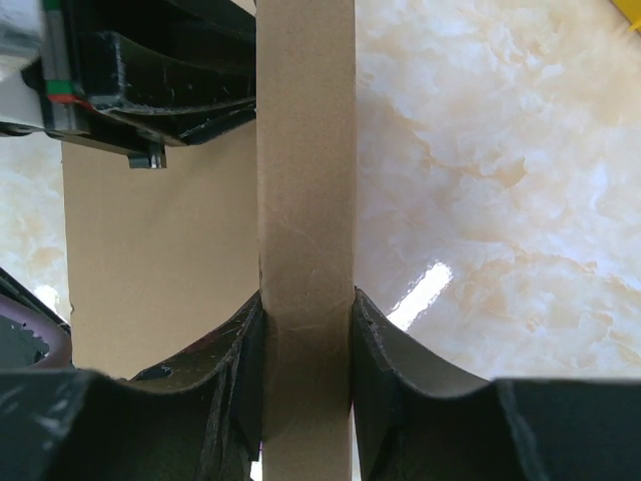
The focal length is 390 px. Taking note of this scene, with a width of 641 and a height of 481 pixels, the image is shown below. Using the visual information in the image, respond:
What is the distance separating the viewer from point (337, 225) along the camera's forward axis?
0.394 ft

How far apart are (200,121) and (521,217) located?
199mm

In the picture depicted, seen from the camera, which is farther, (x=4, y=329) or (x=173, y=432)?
(x=4, y=329)

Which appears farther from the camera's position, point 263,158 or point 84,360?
point 84,360

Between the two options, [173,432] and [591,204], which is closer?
[173,432]

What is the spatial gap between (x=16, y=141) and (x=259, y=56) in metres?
0.249

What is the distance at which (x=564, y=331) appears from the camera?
25.3cm

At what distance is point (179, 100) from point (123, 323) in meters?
0.193

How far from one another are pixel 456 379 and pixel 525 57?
23.8 centimetres

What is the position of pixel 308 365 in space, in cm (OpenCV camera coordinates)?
(-0.4, 3.8, 12.3)

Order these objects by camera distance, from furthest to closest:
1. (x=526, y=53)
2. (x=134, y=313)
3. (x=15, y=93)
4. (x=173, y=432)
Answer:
(x=134, y=313) → (x=526, y=53) → (x=15, y=93) → (x=173, y=432)

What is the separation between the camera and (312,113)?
0.116 m

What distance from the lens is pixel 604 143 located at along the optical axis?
0.781ft

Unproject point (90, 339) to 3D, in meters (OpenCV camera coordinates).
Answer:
(-0.164, 0.068, 0.278)

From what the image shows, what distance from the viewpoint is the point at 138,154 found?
0.189 metres

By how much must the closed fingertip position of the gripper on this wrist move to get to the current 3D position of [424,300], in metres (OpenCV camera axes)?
(0.072, 0.017, 0.110)

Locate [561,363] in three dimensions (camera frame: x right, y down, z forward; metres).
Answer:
(0.159, 0.079, 0.256)

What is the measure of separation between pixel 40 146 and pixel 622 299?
0.400 metres

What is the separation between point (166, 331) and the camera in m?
0.273

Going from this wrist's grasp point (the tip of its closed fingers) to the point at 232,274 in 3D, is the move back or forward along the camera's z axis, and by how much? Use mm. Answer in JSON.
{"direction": "forward", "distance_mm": 115}

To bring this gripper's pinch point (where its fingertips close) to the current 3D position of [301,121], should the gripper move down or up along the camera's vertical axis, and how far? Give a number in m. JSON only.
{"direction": "up", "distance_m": 0.056}

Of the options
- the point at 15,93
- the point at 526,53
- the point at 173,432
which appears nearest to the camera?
the point at 173,432

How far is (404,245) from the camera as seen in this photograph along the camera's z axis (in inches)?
10.06

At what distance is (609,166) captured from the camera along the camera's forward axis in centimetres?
23.9

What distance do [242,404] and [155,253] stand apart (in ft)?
0.671

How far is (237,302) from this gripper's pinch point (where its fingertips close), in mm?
130

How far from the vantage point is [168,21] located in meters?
0.145
